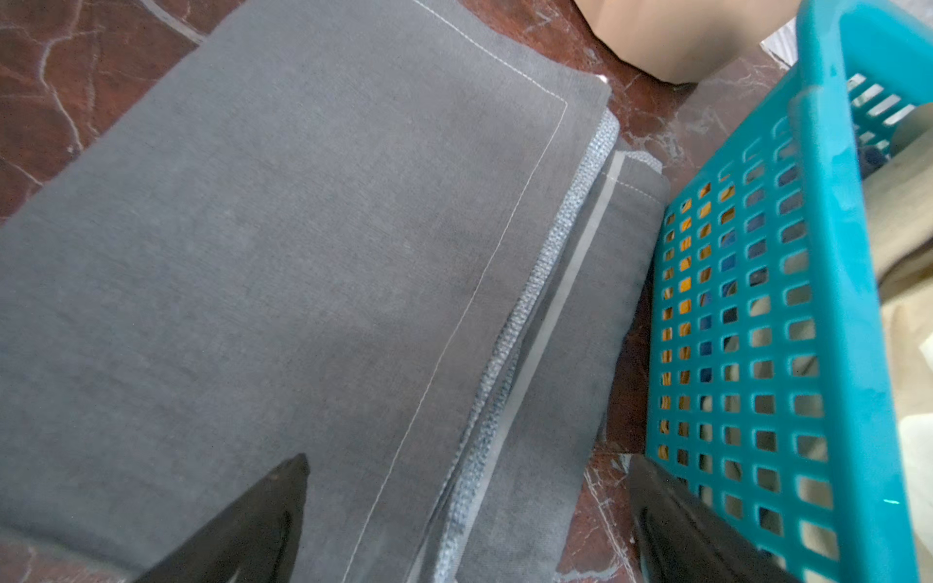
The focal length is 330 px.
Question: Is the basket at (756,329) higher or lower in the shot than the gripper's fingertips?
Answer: higher

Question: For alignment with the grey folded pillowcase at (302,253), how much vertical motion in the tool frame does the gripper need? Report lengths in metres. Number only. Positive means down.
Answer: -0.04

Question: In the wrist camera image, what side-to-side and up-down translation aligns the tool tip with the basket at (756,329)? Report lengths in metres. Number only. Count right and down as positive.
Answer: (0.10, -0.03)

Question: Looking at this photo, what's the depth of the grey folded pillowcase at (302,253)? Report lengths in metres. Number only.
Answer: 0.13

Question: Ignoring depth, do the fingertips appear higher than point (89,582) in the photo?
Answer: yes

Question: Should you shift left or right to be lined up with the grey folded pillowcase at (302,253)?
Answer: left

